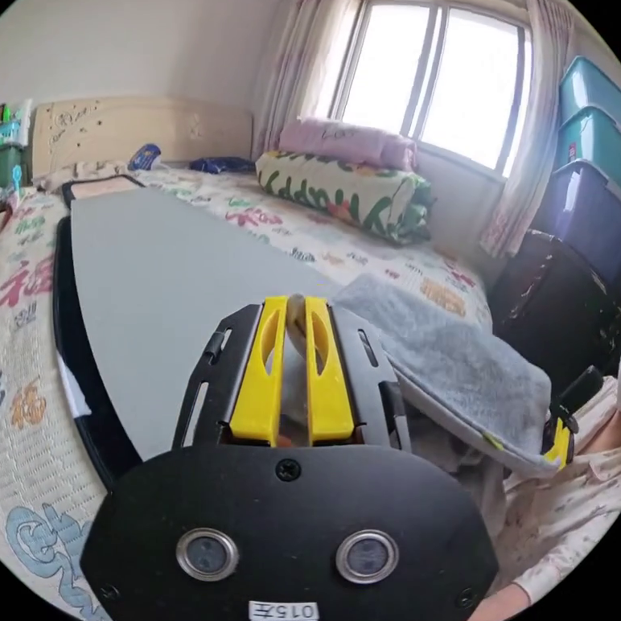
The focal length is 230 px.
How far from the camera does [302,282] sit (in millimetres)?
603

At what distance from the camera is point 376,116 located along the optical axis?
5.781ft

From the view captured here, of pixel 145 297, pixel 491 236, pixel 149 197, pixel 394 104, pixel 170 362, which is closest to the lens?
pixel 170 362

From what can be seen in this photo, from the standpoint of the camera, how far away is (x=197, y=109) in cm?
168.1

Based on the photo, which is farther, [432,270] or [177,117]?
[177,117]

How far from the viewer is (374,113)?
5.749 ft

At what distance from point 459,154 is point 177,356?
2241 millimetres

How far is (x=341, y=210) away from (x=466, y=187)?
1.107 metres

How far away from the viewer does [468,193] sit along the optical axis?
138.2 cm

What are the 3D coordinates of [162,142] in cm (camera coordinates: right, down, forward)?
(-153.3, -172.9, 161.3)

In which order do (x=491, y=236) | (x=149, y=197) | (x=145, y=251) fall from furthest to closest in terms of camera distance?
1. (x=491, y=236)
2. (x=149, y=197)
3. (x=145, y=251)

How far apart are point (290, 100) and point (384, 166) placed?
1547 millimetres

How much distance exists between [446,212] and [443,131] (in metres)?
0.865

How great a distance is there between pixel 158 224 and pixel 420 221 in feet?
4.619

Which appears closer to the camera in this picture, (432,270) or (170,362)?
(170,362)

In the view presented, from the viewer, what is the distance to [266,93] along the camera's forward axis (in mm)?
1802

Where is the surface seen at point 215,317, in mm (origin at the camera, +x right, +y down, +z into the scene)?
(-187, 15, 421)

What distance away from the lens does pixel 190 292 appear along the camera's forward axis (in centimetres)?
45.6

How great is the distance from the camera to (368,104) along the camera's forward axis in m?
1.736

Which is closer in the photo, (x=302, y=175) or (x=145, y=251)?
(x=145, y=251)

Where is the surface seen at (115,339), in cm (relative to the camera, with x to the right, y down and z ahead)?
(-34.0, 5.7, 30.4)

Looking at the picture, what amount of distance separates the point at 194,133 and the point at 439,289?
2805mm

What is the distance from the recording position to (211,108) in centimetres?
178.4
